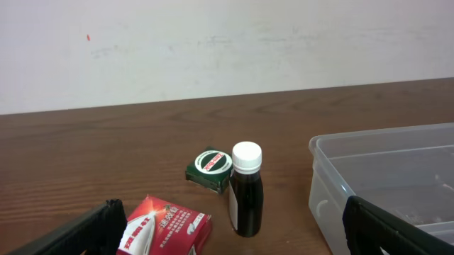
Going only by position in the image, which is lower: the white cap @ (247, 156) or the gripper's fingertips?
the gripper's fingertips
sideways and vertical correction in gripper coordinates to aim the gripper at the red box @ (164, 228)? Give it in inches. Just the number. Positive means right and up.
-2.6, -5.1
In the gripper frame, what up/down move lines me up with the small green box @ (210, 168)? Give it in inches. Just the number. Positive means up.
-5.1
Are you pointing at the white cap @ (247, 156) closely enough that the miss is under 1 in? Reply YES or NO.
NO
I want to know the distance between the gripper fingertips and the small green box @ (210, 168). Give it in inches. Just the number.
9.6
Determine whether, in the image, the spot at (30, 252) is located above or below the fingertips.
below
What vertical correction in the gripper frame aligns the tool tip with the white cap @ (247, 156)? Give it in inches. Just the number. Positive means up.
-2.0
